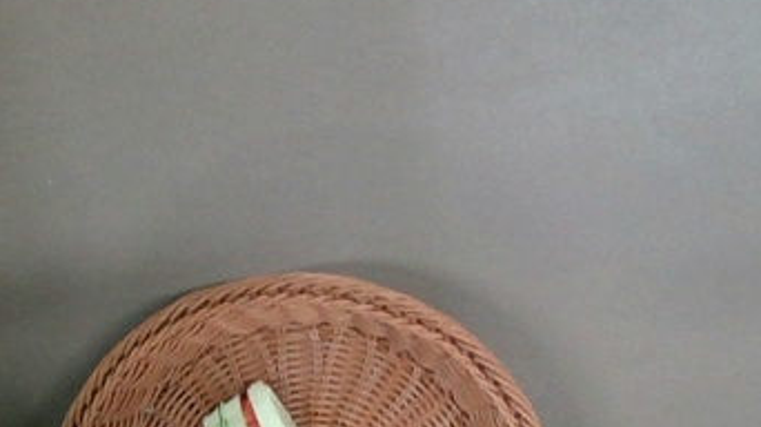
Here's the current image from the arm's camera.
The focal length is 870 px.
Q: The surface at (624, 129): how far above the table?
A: 0.0 centimeters
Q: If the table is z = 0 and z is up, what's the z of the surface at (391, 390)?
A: 1.7 centimeters
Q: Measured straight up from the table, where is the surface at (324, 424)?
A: 1.9 centimeters
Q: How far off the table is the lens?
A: 51.7 centimeters
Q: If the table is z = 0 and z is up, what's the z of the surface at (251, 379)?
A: 1.7 centimeters
